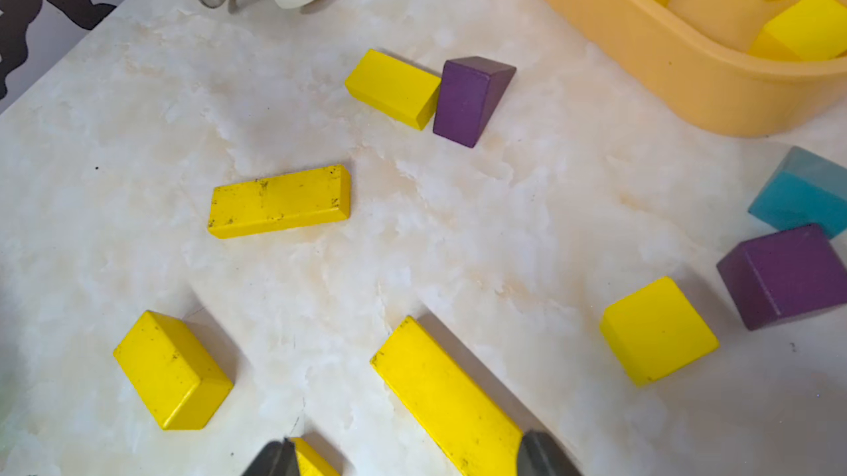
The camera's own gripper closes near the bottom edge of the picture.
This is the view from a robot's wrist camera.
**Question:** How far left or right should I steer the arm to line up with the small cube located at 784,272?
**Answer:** right 14.4 cm

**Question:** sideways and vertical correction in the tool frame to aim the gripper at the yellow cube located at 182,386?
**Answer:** left 11.6 cm and down 8.8 cm

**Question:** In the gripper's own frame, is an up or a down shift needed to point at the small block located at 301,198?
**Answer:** down

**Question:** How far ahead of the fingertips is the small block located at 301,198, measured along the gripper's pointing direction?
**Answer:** 17.9 cm

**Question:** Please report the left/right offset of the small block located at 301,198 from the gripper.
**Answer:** left 6.5 cm

